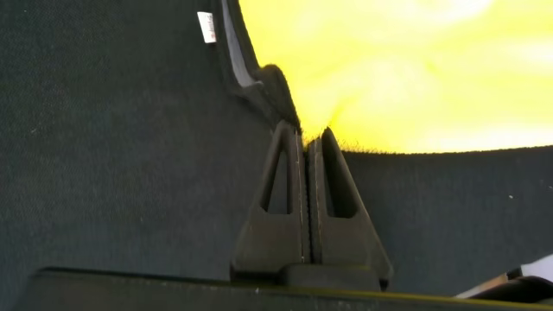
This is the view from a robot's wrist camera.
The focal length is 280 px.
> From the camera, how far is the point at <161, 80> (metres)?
~0.234 m.
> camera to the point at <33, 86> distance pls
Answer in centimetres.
~21.8 cm.
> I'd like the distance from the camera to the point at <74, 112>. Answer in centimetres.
~22.3 cm.
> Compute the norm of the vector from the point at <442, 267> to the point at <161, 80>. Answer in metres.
~0.331 m.
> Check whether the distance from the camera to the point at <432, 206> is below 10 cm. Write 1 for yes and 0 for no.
0
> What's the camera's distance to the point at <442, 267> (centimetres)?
~28.9 cm.
